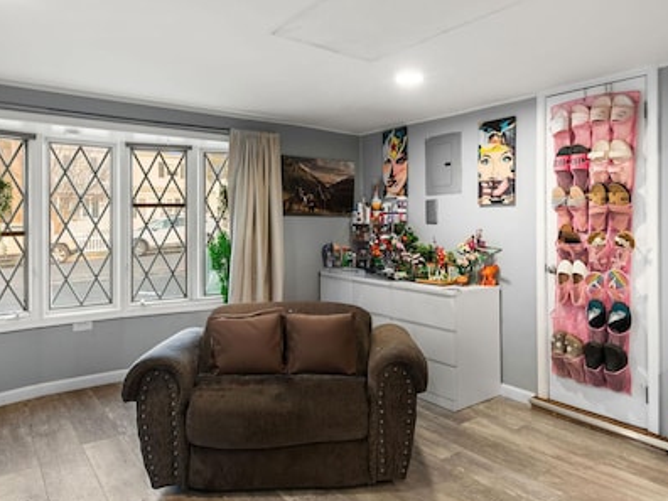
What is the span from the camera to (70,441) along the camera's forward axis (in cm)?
317

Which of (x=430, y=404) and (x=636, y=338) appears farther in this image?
(x=430, y=404)

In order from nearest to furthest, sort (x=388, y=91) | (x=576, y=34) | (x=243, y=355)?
1. (x=576, y=34)
2. (x=243, y=355)
3. (x=388, y=91)

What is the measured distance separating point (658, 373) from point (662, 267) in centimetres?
65

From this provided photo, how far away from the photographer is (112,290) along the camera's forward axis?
4.27m

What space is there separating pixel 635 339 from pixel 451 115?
2240 mm

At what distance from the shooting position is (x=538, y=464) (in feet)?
8.97

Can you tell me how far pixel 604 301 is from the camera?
3088 millimetres

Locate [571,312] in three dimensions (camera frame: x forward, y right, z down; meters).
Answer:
(3.29, 1.65, 0.43)

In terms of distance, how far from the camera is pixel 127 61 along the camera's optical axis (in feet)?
9.63

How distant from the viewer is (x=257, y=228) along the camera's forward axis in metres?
4.38

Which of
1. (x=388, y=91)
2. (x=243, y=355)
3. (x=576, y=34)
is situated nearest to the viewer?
(x=576, y=34)

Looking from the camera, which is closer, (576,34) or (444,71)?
(576,34)

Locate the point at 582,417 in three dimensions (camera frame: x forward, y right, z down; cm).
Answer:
(323, 168, 112)

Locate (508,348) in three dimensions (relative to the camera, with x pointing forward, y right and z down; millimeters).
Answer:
(3751, 1371, 754)

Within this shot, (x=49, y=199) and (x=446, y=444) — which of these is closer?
(x=446, y=444)

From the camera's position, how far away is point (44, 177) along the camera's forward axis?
12.9ft

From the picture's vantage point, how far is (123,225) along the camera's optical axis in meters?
4.26

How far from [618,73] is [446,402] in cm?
254

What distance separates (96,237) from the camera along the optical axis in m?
4.24

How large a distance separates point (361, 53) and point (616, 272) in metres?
2.11

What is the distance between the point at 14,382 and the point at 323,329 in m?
2.54

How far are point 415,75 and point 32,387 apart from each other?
141 inches
